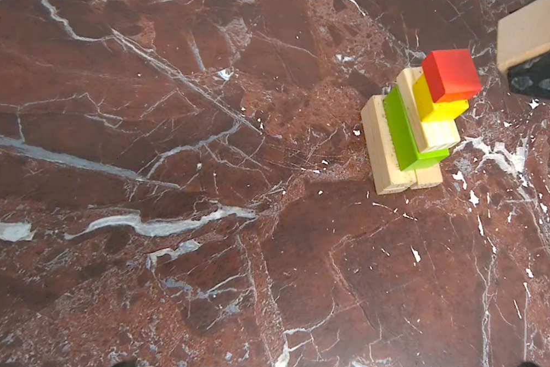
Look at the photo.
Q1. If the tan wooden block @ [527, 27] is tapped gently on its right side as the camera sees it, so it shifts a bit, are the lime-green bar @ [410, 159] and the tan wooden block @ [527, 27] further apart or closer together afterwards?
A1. closer together

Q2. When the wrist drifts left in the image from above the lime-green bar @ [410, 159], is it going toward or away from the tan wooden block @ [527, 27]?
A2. away from

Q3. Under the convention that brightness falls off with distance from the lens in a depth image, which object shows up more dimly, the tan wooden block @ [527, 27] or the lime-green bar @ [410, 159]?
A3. the lime-green bar

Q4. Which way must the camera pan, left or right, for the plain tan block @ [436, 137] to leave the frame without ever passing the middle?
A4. left

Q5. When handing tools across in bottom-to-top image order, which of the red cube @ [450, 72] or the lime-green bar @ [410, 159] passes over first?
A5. the lime-green bar

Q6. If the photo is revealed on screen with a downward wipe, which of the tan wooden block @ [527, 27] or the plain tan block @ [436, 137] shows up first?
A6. the tan wooden block

